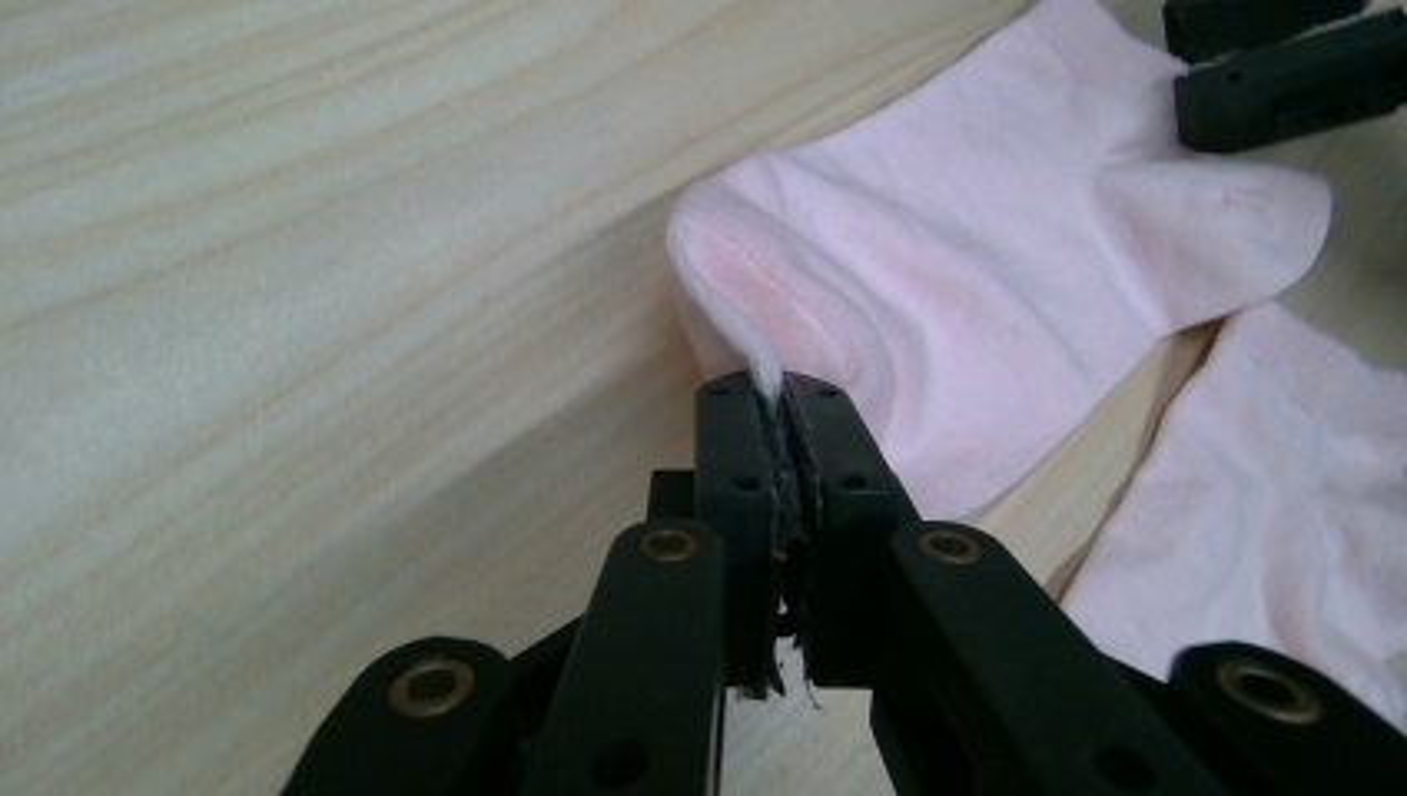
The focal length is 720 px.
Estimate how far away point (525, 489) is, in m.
0.114
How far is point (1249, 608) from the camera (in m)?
0.157
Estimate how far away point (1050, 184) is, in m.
0.168
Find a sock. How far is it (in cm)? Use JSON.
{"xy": [954, 257], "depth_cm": 14.4}
